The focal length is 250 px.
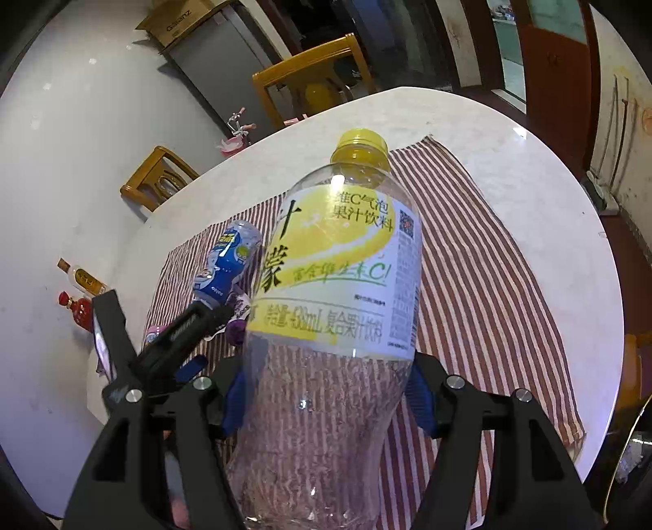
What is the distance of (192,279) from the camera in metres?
0.403

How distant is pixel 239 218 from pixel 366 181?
39.6 cm

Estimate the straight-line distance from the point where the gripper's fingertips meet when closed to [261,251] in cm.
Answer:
25.3

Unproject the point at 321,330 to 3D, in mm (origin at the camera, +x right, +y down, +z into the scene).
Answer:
(-2, 17, 68)

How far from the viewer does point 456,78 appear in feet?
5.846

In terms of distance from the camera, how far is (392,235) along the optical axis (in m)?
0.079

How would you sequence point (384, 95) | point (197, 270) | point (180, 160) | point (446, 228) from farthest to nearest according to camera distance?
point (180, 160) > point (384, 95) > point (197, 270) > point (446, 228)

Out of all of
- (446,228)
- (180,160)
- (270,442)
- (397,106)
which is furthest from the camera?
(180,160)

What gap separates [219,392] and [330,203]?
0.072 m

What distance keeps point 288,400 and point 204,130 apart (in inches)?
77.39

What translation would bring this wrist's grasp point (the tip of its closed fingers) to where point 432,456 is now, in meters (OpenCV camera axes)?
(0.080, 0.110, 0.013)

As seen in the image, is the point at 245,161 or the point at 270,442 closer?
the point at 270,442

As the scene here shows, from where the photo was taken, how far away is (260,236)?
0.340 m

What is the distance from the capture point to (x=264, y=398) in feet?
0.229

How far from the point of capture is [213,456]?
4.1cm

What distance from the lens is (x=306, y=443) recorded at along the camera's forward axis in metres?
0.063

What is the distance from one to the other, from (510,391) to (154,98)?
6.240 ft

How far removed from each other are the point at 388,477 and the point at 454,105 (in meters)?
0.599

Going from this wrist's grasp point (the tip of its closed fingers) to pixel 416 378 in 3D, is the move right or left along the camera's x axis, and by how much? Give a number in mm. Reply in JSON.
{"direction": "right", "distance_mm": 30}

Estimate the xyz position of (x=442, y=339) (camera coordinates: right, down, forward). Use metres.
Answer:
(0.097, 0.061, 0.192)

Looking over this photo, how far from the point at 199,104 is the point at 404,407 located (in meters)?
2.140

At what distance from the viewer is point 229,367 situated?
0.079m

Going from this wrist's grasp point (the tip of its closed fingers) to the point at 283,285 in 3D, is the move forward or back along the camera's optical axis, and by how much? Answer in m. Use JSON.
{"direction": "back", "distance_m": 0.053}

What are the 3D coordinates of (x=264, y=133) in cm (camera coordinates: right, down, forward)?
(-49.0, -101.5, 163.0)

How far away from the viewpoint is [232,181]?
563mm

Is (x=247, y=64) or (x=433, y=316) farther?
(x=247, y=64)

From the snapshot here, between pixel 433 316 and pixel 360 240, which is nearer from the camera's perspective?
pixel 360 240
